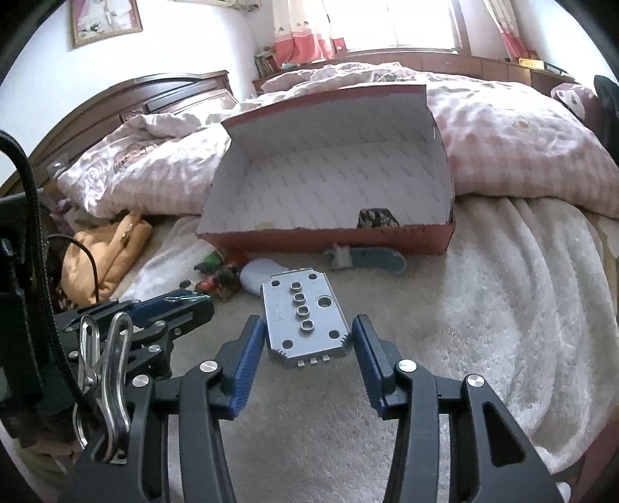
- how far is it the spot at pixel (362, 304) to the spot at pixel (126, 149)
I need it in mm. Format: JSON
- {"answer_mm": 947}
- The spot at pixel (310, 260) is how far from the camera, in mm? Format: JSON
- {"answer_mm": 243}
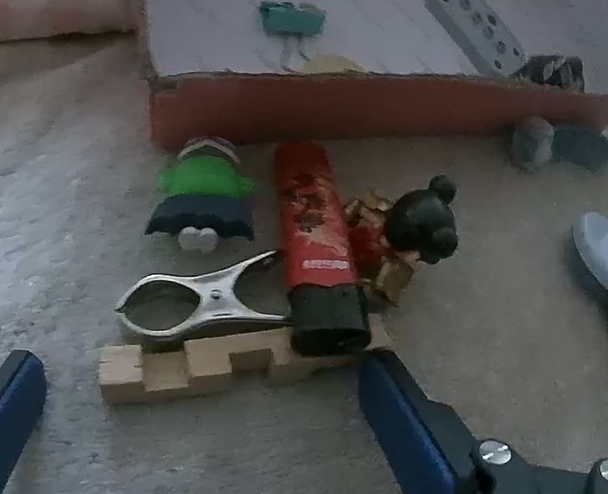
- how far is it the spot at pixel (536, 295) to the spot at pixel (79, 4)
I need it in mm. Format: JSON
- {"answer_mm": 230}
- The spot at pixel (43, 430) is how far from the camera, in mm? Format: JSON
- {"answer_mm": 98}
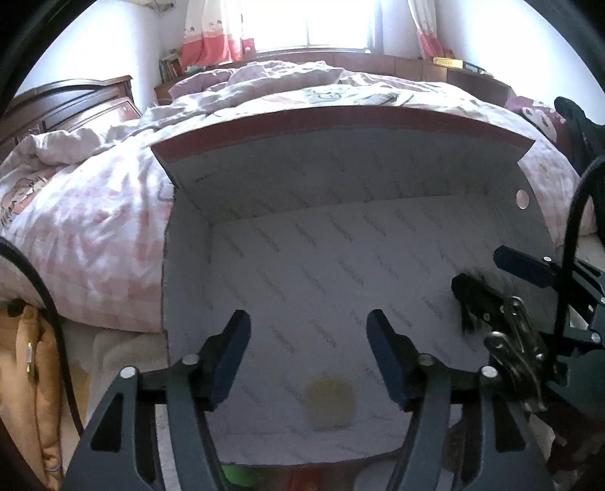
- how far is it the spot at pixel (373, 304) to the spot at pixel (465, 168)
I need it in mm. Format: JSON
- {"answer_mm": 131}
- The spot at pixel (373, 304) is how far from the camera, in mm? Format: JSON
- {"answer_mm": 149}
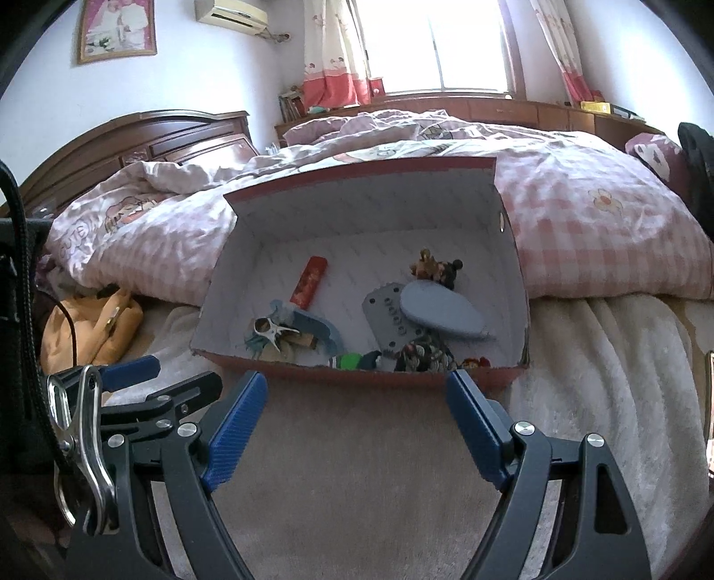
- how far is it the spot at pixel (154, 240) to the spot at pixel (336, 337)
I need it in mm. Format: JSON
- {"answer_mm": 393}
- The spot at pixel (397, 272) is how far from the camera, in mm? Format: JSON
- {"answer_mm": 258}
